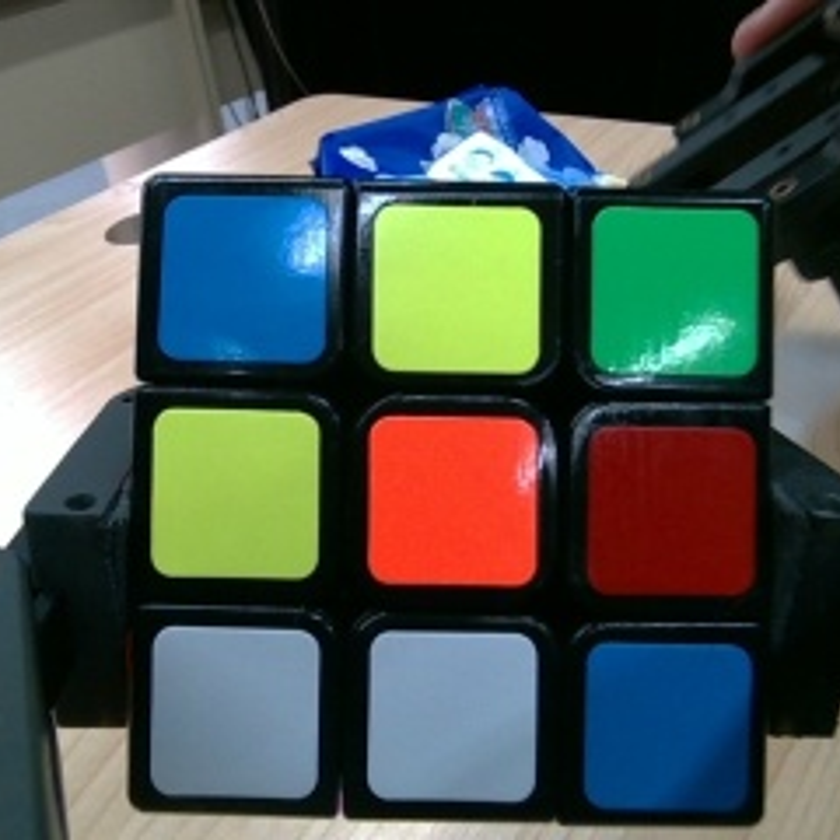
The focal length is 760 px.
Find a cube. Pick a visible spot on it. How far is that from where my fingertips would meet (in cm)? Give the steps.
Where the fingertips would meet: pixel (402, 433), depth ≈ 11.2 cm
Cube: pixel (453, 502), depth ≈ 7.0 cm
Forward = object depth - fingertip depth = 7.0 - 11.2 = -4.2 cm
Right of the fingertips ≈ 0.1 cm
Down from the fingertips ≈ 0.6 cm
Straight-line distance = √(forward² + right² + down²) = √((-4.2)² + 0.1² + 0.6²) = 4.2 cm
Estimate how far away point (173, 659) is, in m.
0.071
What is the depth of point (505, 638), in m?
0.070
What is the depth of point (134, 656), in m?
0.071
